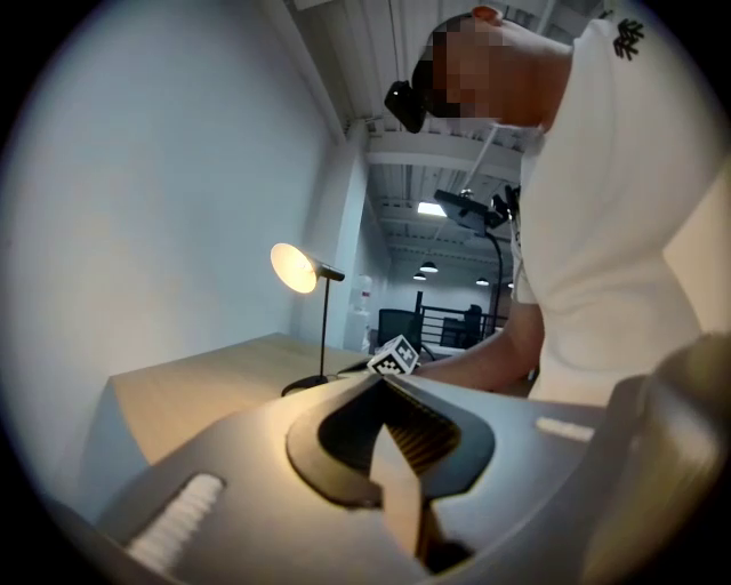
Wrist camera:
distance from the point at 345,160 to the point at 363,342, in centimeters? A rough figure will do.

About 185cm

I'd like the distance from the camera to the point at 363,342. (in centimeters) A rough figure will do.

About 191cm

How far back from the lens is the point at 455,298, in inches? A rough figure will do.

About 149in

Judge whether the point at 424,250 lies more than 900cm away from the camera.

No

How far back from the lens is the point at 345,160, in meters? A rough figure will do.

About 1.32m

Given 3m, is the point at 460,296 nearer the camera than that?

No

